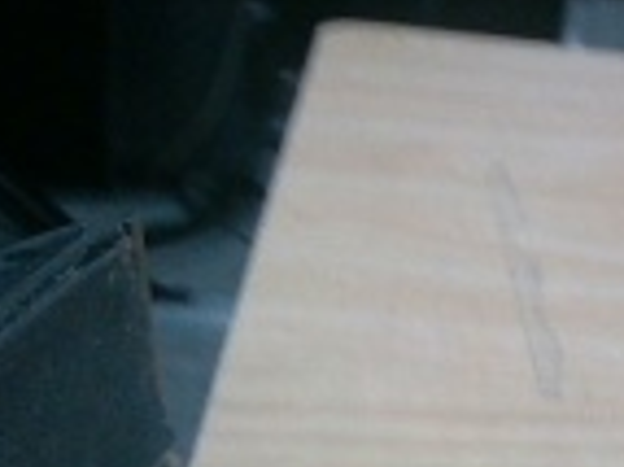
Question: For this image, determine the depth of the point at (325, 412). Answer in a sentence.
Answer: The point at (325, 412) is at a depth of 22.6 centimeters.

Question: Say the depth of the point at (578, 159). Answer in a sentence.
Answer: Relative to the camera, the point at (578, 159) sits at a depth of 37.6 centimeters.

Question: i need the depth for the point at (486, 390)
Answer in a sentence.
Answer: In camera coordinates, the point at (486, 390) has a depth of 23.4 centimeters.

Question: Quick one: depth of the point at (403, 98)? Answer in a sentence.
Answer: The camera sees the point at (403, 98) at a depth of 42.4 centimeters.

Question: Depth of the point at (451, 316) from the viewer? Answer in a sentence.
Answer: The estimated depth of the point at (451, 316) from the camera is 26.6 centimeters.

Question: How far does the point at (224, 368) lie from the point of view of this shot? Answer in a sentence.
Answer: The distance from the camera to the point at (224, 368) is 24.1 centimeters.

